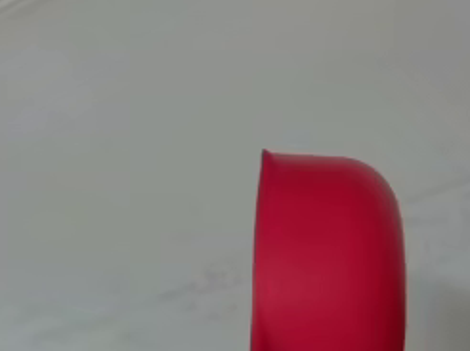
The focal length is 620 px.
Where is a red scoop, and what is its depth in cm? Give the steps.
Location: (331, 250)
Edges: (255, 292), (404, 300)
Apparent size = sqrt((404 - 255)^2 + (300 - 292)^2) = 149 px
Real size ≈ 2.5 cm
Distance from the camera = focal length * real size / apparent size = 620 * 2.5 / 149 = 10.4 cm
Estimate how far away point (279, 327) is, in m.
0.097
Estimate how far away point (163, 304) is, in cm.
45.9
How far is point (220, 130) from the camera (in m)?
0.386
